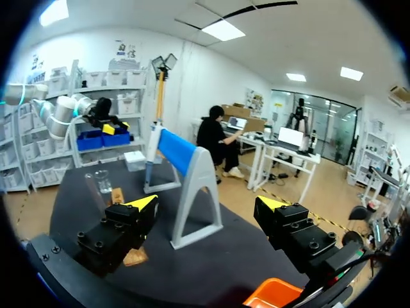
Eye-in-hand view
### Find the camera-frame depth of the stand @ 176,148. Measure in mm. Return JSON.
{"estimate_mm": 320}

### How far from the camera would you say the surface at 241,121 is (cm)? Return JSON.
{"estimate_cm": 218.9}

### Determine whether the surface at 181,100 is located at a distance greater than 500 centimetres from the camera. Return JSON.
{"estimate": false}

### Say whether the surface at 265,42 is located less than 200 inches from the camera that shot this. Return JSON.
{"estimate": true}

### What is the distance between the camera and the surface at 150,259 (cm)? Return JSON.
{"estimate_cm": 23.7}

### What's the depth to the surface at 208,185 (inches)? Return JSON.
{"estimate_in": 10.9}

